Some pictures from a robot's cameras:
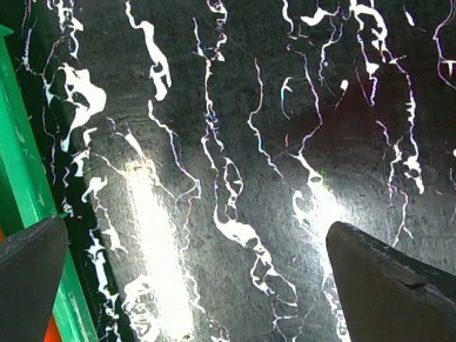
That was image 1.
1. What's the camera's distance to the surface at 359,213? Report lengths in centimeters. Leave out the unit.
32.0
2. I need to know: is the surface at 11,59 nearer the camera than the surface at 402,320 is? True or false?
False
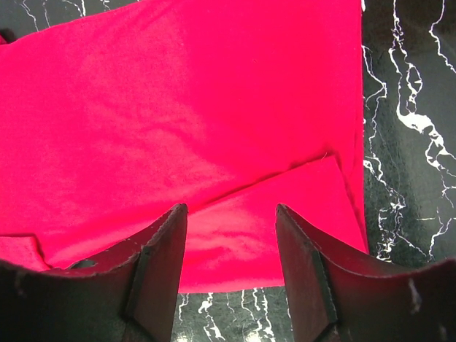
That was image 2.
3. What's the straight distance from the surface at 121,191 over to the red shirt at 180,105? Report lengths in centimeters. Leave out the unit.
12.4
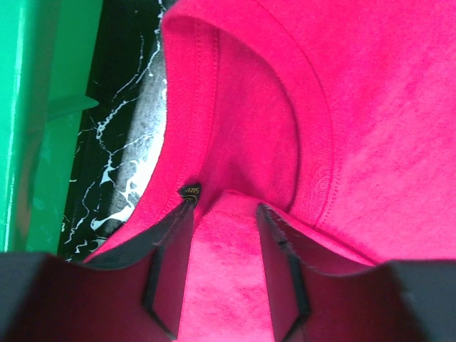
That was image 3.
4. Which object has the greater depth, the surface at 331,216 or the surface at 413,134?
surface at 331,216
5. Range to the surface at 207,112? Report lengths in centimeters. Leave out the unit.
13.3
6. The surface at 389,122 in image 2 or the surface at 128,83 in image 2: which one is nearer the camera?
surface at 389,122 in image 2
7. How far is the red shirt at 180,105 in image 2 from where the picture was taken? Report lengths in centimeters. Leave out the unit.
30.0
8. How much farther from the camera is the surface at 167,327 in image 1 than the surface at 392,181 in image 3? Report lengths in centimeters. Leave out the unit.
18.6
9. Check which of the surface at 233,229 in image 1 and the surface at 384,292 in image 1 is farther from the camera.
surface at 233,229 in image 1
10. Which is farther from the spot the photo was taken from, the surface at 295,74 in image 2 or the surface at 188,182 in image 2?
surface at 188,182 in image 2
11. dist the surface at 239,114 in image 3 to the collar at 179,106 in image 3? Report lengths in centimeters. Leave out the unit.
2.9
